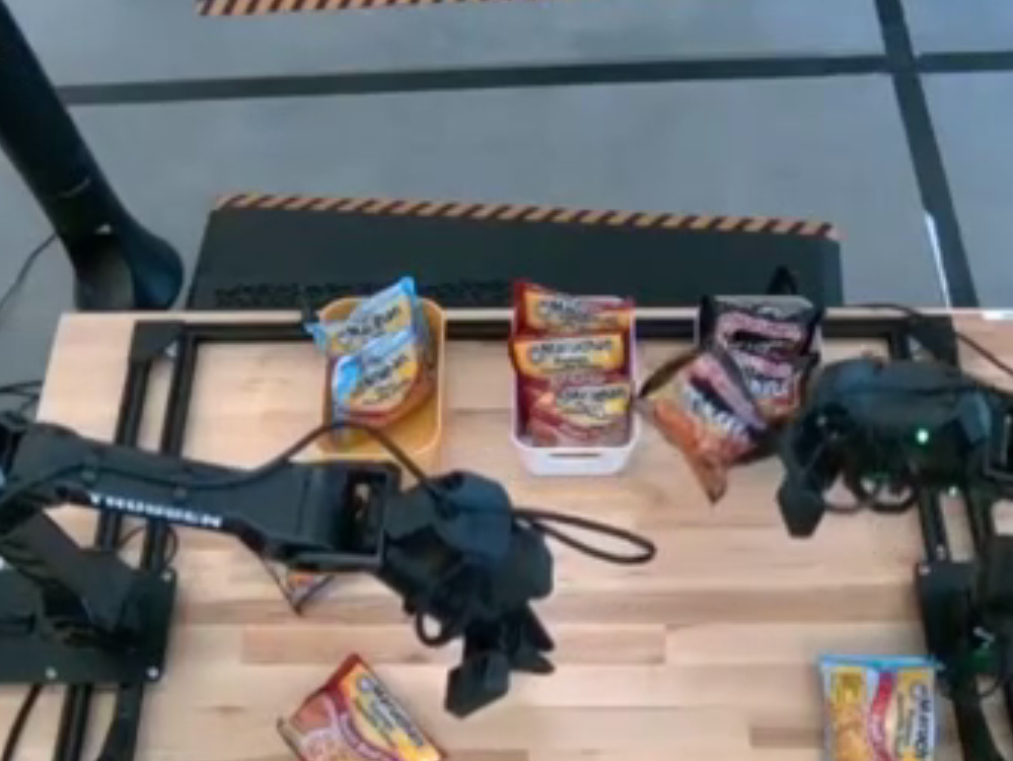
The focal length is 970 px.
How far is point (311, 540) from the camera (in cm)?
67.7
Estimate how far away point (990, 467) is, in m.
0.705
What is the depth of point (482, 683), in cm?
71.9
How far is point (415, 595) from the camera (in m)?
0.753
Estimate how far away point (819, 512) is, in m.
0.797
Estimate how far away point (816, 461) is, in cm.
80.8
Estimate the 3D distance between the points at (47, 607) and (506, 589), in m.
0.440
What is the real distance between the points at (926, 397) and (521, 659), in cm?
37.6
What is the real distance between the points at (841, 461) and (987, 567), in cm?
22.8
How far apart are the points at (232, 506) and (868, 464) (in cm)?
49.9
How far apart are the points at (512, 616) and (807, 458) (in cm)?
28.4
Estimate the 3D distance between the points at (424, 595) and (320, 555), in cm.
10.0
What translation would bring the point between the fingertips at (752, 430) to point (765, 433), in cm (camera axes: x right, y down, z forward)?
0.5, 0.4, -2.4
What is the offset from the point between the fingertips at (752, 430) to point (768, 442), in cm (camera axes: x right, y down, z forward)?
0.8, 1.2, -2.5
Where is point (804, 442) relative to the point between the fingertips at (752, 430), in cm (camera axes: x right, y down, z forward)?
2.9, 1.3, -6.6
